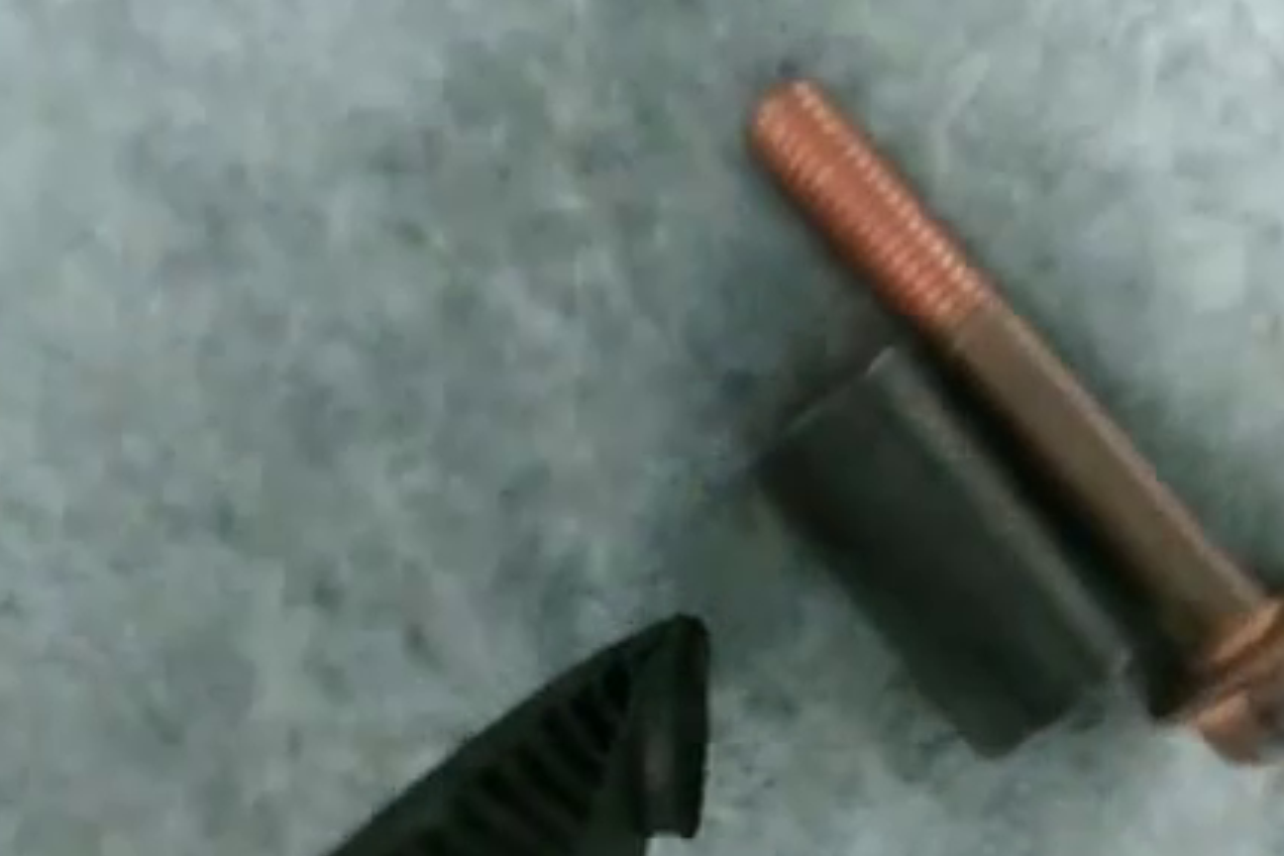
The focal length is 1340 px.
Checking: how far is the grey mat @ [182, 147] from the copper bolt @ [1015, 390]? No need to be exact.
Approx. 3 inches
check: width of the dark sleeve @ [940, 557] < 2 inches?
Yes
Estimate the distance between the camera and the copper bolt @ [1015, 390]. No need to be exact.
Approx. 5 inches
